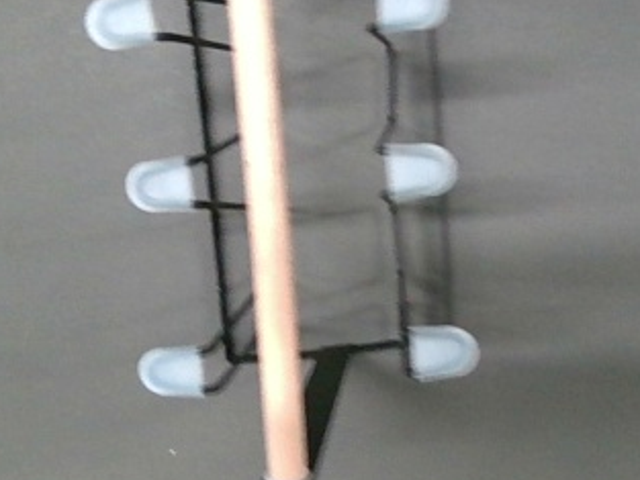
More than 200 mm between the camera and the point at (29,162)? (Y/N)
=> Y
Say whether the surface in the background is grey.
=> Yes, it's grey.
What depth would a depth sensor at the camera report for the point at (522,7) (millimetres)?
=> 426 mm
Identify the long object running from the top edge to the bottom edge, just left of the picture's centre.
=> It is a long, straight, pinkish-tan rod or stick.
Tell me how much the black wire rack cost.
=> Can't tell from the photo.
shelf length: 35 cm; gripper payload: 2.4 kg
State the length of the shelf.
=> The shelf is 35 cm long.
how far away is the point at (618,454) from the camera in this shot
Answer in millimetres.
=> 457 mm
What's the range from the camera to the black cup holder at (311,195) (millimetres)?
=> 456 mm
